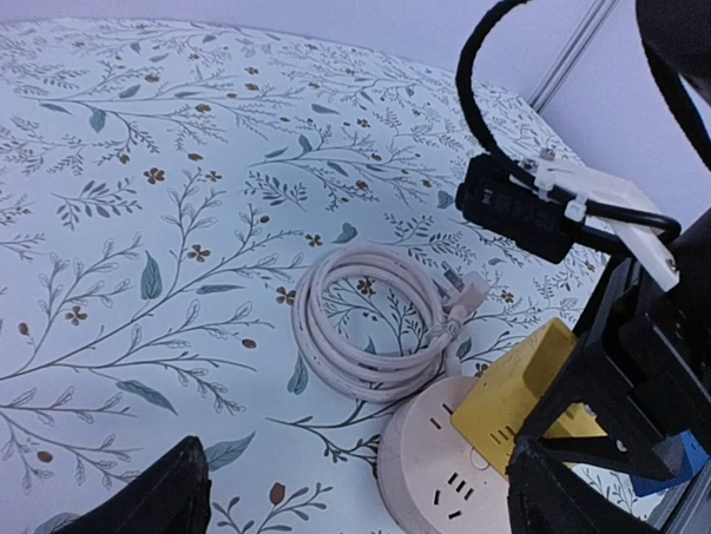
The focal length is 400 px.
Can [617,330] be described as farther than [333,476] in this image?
No

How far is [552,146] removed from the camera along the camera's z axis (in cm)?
64.2

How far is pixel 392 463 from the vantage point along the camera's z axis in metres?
0.183

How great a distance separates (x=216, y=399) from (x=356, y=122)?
0.325 metres

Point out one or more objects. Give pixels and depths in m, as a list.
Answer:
- cube (514, 394): 0.163 m
- socket (449, 478): 0.182 m

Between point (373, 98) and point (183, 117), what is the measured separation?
0.799ft

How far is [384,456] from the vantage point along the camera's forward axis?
7.47 inches

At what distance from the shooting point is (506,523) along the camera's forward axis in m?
0.173

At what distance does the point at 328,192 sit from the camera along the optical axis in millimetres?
325

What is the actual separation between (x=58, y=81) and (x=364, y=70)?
0.394 metres

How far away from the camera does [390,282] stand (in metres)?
0.289

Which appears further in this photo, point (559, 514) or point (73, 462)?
point (73, 462)

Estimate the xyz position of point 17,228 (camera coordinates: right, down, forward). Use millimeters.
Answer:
(-219, -24, 196)

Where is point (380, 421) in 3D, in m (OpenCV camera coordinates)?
(0.014, 0.089, 0.220)

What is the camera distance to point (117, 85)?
0.314 metres

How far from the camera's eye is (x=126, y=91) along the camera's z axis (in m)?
0.312

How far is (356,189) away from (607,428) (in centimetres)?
27.3

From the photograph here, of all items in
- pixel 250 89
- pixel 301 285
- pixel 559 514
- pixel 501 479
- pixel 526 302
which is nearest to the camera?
pixel 559 514
